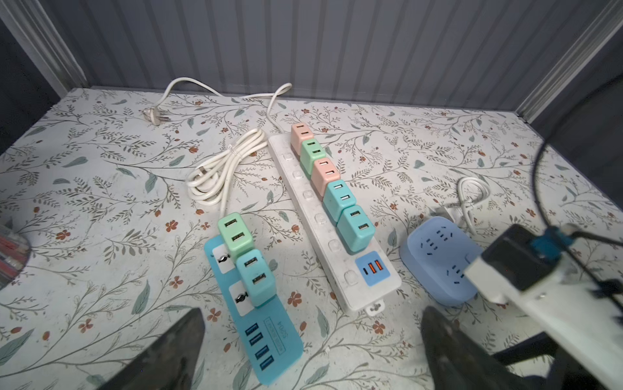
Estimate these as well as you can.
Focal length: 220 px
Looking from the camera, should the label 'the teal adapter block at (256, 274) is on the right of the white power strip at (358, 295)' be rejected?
Yes.
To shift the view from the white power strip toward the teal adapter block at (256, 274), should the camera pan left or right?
Left.
